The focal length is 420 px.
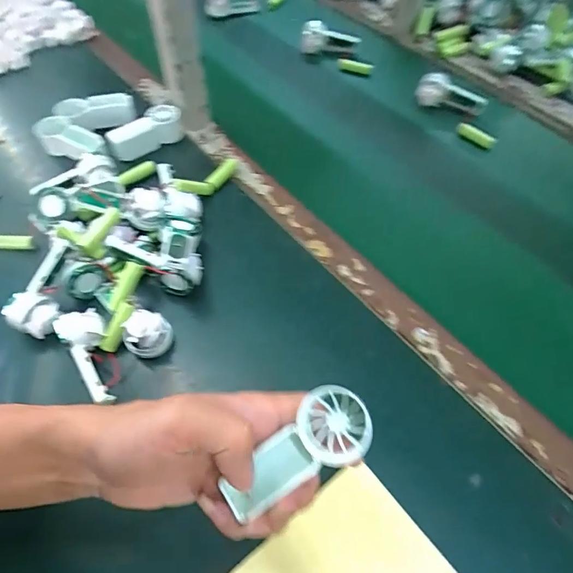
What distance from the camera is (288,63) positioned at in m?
0.77

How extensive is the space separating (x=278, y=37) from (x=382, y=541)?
815 millimetres

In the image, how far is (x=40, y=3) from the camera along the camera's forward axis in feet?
2.58

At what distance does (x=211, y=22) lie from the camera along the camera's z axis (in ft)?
2.86

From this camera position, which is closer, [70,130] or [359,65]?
[70,130]

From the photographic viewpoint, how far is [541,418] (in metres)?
0.38

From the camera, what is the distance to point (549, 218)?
1.587 feet

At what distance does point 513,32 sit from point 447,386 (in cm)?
60.2

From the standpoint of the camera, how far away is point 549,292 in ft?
1.63

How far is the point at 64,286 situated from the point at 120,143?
23.0 cm

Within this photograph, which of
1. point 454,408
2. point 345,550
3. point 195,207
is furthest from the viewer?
point 195,207

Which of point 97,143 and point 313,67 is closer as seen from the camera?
point 97,143

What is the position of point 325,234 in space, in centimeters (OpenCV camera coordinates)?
(4.6, -6.1, 49.1)

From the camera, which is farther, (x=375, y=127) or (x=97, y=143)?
(x=375, y=127)

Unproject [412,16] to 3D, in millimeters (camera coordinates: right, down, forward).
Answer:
(220, -470, 726)

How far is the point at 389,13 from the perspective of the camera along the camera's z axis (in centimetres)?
78.5

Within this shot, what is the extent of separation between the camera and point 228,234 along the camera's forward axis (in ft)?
1.57

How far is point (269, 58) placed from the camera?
0.79 m

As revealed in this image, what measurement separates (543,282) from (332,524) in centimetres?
37.9

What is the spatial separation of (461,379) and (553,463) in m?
0.10

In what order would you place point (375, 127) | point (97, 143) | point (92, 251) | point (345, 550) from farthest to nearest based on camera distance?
point (375, 127)
point (97, 143)
point (92, 251)
point (345, 550)

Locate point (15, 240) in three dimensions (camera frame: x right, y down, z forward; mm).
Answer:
(-307, -52, 472)

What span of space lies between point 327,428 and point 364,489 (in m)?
0.09
